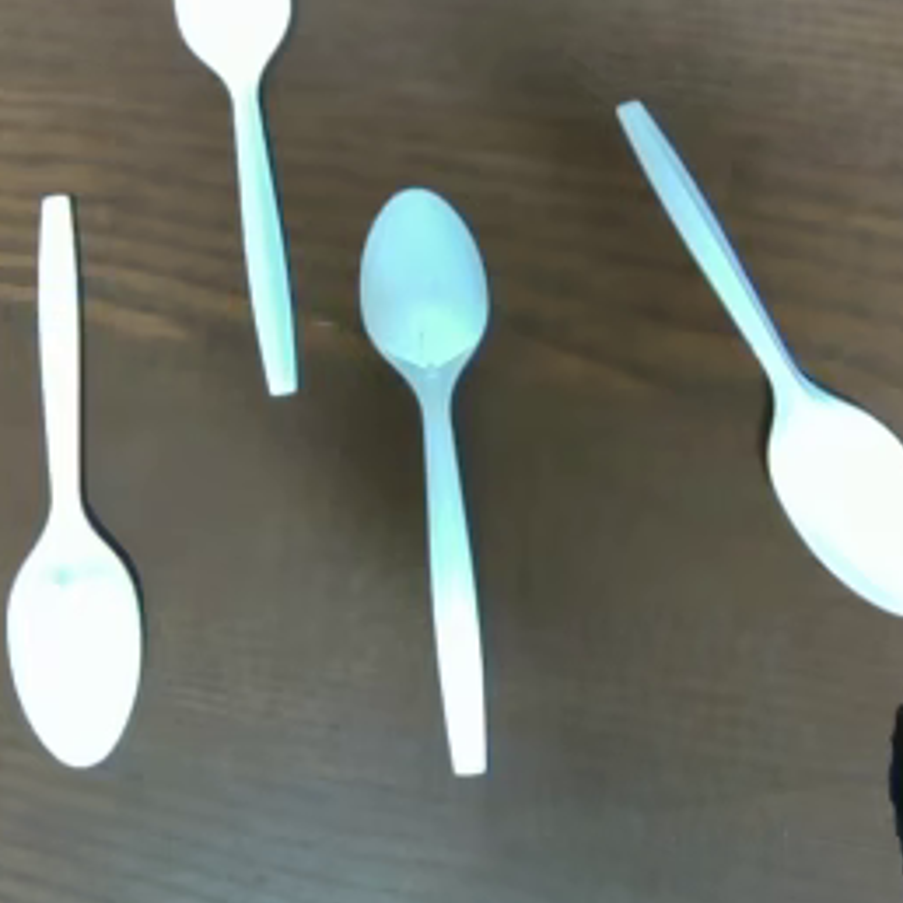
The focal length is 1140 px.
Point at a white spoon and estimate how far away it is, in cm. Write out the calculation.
Position in the image: (71, 610)
Opposite edges: (75, 239), (75, 764)
Span in pixels = 764 − 239 = 525 px
Actual span ≈ 15.5 cm
Distance from the camera = focal length × actual span / span in pixels = 1140 × 15.5 / 525 = 33.7 cm
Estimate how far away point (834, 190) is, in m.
0.34
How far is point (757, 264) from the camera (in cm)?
33.2
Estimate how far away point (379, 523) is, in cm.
31.8
